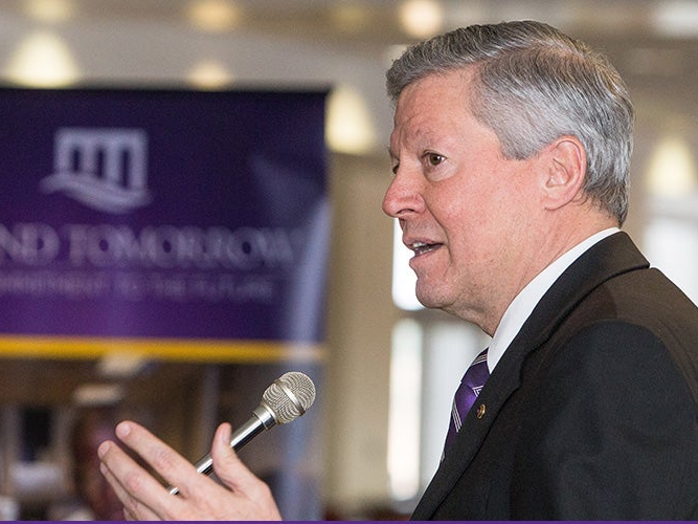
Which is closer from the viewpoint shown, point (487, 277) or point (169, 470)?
point (169, 470)

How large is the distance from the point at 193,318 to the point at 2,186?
1.09 metres

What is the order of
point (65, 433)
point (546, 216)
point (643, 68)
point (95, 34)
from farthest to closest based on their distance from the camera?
point (643, 68), point (95, 34), point (65, 433), point (546, 216)

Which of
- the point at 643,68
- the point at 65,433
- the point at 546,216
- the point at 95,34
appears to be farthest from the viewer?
the point at 643,68

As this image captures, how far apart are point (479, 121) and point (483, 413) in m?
0.54

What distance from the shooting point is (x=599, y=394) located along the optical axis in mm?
2635

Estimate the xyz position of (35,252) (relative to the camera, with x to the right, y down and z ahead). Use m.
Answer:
(-1.47, -0.05, 11.87)

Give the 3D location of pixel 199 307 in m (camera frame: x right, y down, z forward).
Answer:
(-0.71, 0.22, 11.98)

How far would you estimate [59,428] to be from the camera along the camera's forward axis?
11.9m

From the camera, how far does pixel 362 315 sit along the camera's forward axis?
21629mm

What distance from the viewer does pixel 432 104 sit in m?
3.51

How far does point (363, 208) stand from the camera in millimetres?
21644

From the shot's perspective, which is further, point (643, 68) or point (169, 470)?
point (643, 68)

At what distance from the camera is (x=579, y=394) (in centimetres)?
266

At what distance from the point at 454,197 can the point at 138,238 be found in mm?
8660

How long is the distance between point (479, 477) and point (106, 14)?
432 inches

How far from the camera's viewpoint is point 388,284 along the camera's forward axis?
21882mm

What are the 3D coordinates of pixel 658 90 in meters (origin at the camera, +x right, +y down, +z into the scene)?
(2.38, -1.32, 19.53)

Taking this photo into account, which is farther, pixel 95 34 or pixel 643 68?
pixel 643 68

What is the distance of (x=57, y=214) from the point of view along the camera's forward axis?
11974mm

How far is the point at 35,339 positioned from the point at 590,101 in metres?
8.65

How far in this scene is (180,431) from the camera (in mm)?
11928

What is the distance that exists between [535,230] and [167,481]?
0.91m
